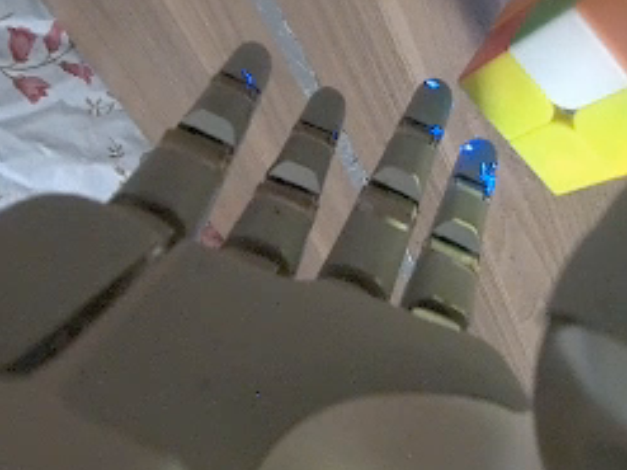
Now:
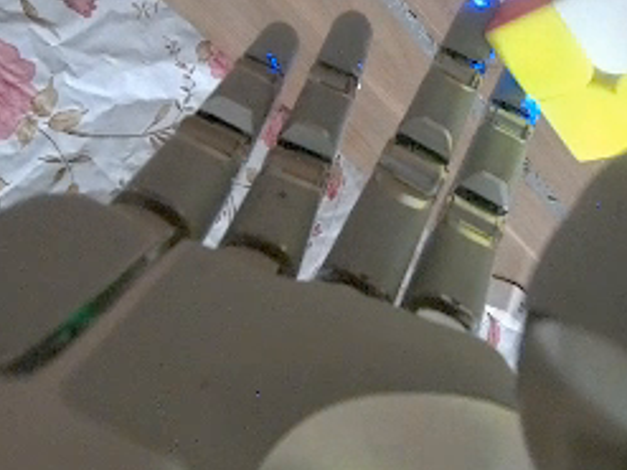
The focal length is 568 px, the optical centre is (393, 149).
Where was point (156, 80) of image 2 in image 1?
[88, 181]
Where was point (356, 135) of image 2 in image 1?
hidden
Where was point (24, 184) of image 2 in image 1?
out of view
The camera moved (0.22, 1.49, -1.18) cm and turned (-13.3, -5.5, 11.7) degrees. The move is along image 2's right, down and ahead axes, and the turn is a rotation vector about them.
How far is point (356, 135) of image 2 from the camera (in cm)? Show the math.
In image 1: hidden, so can't triangulate
Estimated depth ≈ 59.6 cm
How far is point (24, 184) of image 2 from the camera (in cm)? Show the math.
In image 1: out of view, so can't triangulate
Estimated depth ≈ 45.0 cm
